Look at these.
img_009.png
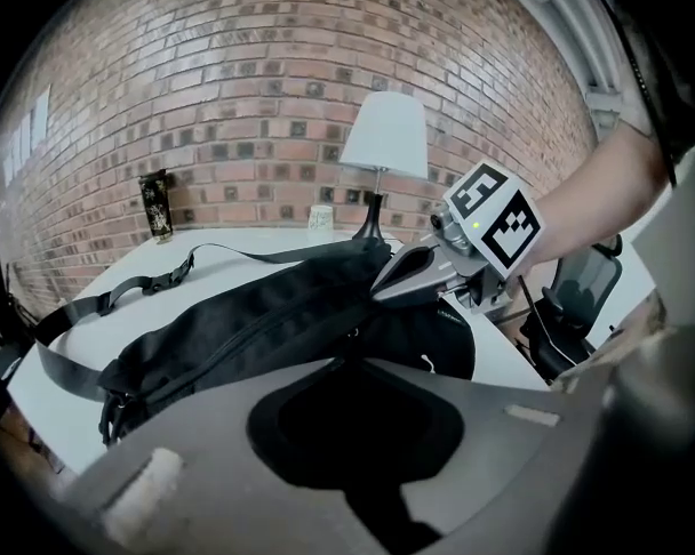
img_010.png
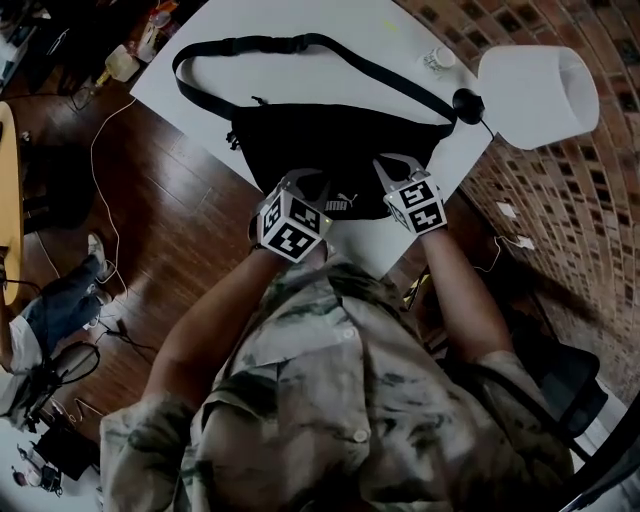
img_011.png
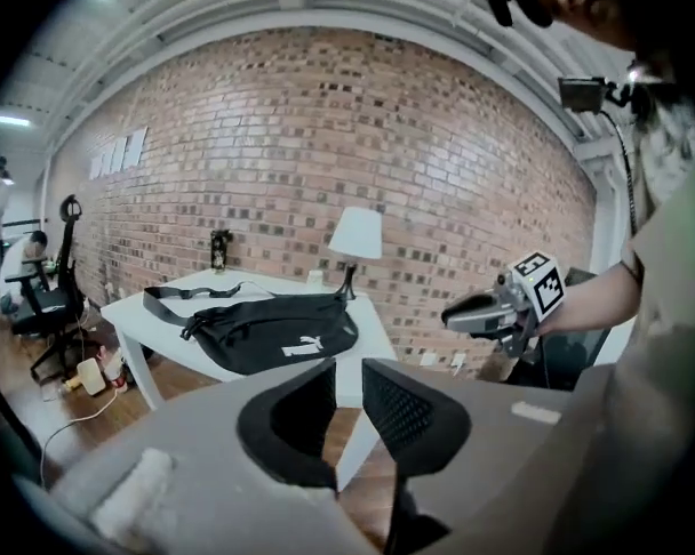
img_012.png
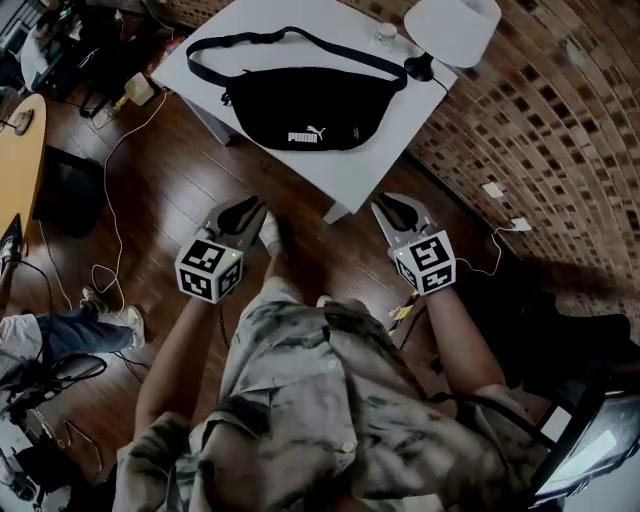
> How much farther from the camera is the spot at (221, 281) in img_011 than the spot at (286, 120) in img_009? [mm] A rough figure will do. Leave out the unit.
269
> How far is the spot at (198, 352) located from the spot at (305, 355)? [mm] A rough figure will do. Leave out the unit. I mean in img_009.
86
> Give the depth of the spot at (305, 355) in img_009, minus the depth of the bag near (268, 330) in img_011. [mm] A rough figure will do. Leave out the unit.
-208
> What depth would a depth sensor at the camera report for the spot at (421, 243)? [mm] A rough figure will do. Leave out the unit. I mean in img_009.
201
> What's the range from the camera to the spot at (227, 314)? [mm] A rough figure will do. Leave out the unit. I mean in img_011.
346
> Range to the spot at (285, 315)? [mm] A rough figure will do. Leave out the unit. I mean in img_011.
377
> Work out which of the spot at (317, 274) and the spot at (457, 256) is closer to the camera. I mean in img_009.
spot at (457, 256)
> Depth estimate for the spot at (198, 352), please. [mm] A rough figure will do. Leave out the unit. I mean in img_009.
101
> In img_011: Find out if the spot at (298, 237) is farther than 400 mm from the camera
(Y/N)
Y
